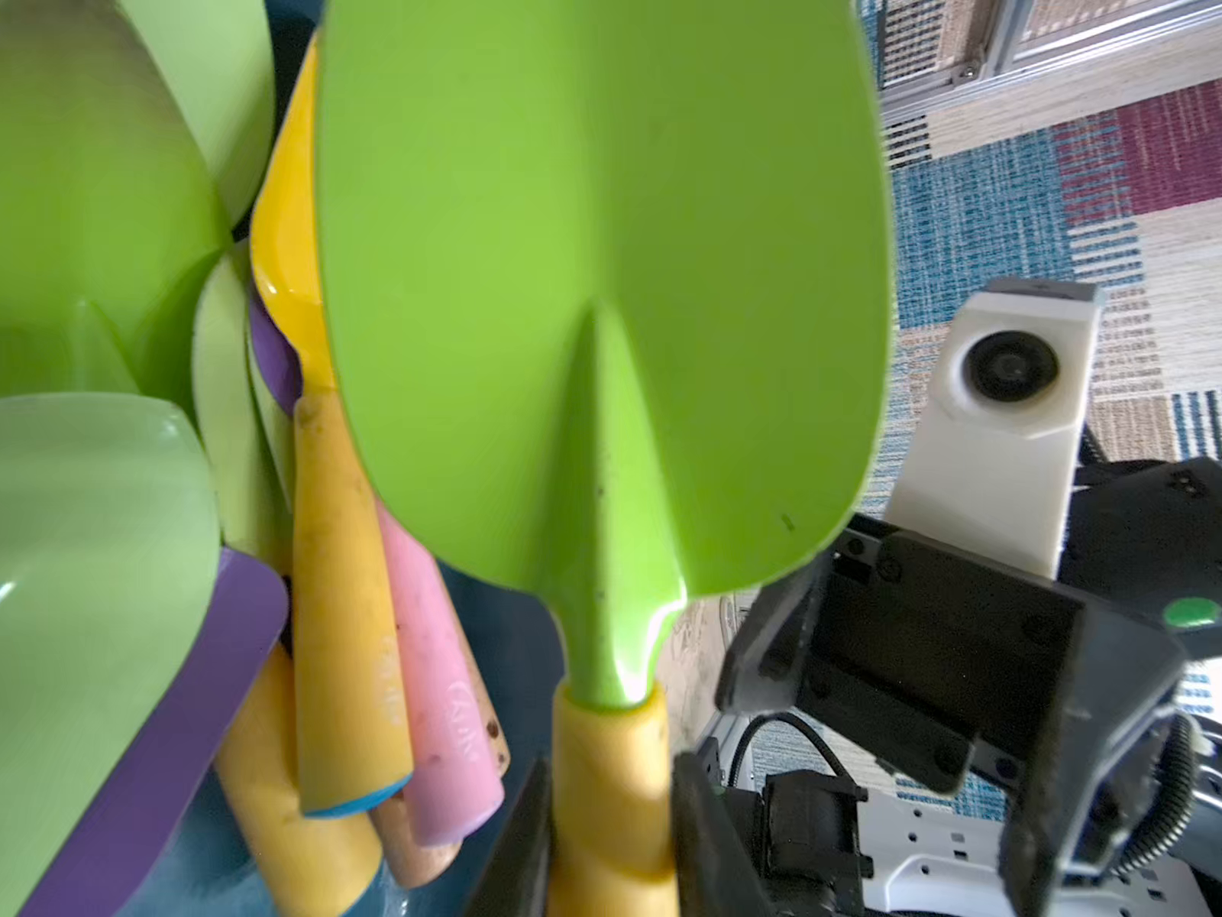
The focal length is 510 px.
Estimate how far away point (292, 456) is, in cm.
14.6
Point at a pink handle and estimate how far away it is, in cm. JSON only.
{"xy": [456, 791], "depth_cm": 13.6}
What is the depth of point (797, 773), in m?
0.41
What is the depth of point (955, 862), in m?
0.35
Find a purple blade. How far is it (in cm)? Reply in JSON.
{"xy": [105, 861], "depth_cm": 11.1}
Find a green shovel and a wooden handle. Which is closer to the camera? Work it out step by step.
Green shovel: pixel (603, 192), depth ≈ 5.2 cm
Wooden handle: pixel (353, 750), depth ≈ 12.6 cm
Comparison: 5.2 < 12.6
Closer to the camera: green shovel
